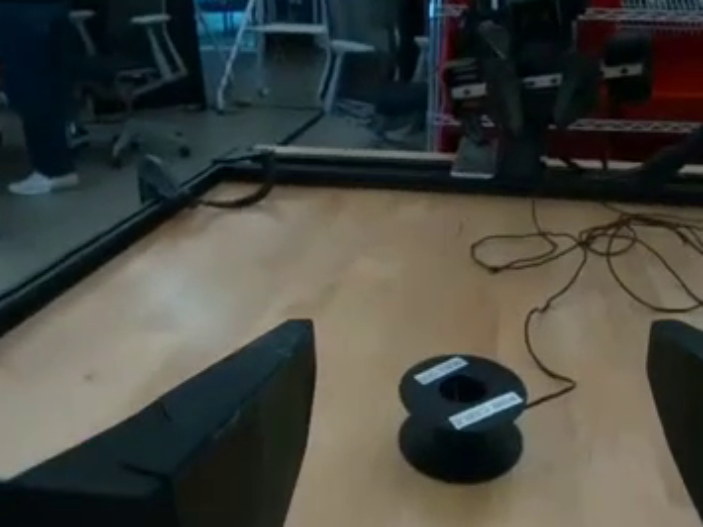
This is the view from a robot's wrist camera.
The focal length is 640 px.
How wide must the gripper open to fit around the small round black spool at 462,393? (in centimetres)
5.3 cm.

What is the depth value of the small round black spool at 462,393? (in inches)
14.1 in.

